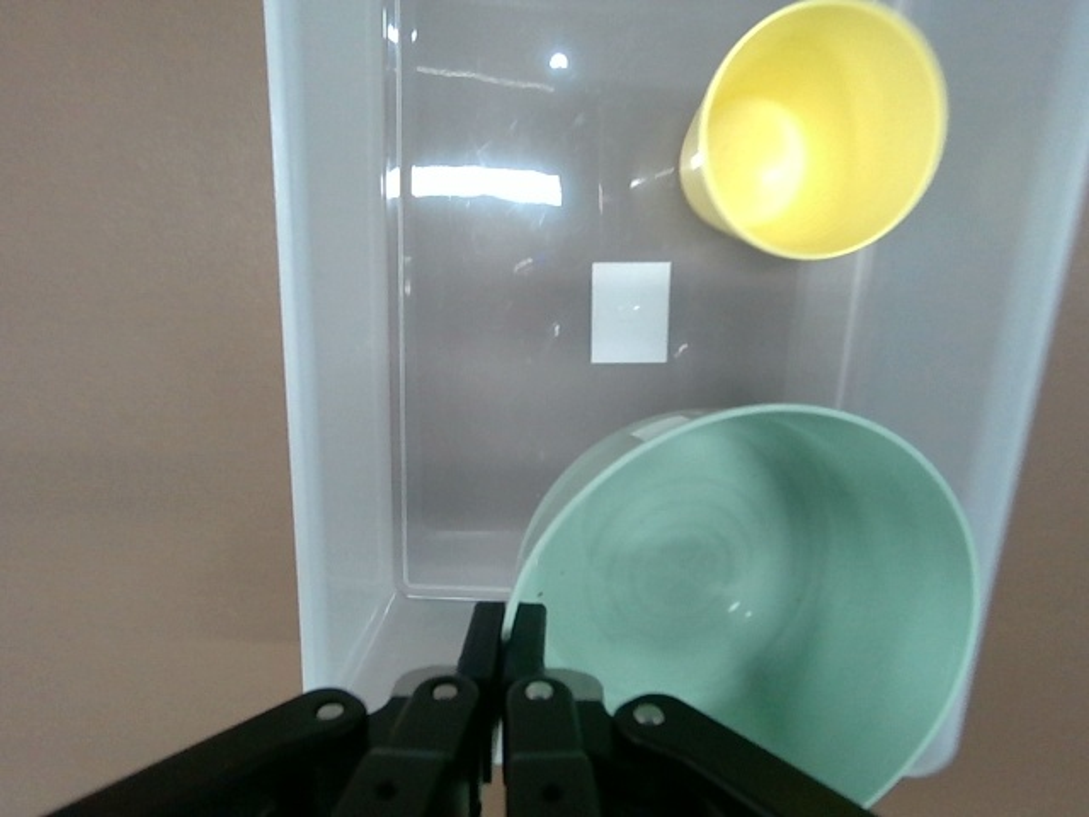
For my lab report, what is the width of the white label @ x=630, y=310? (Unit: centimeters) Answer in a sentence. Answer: To fit around the white label @ x=630, y=310, the fingers should spread 3.6 cm.
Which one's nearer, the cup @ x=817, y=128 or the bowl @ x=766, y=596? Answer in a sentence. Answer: Weighing the cup @ x=817, y=128 against the bowl @ x=766, y=596 for camera distance, the nearer is the bowl.
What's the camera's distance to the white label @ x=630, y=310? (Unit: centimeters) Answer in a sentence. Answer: The z-distance from the camera to the white label @ x=630, y=310 is 30.3 cm.
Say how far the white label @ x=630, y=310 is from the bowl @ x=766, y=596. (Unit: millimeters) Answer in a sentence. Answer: A string stretched from the white label @ x=630, y=310 to the bowl @ x=766, y=596 would measure 143 mm.
